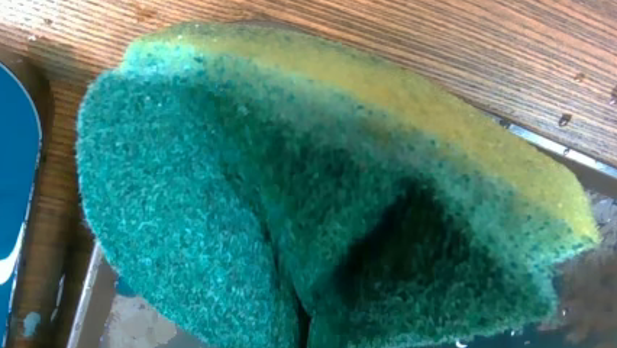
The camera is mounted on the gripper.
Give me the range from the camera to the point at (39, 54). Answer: Approximately 6.8 inches
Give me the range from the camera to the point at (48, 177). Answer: Approximately 7.4 inches
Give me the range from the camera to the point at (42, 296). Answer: Approximately 8.0 inches
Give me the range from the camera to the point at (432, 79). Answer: Approximately 8.2 inches
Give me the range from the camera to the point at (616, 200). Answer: Approximately 9.7 inches
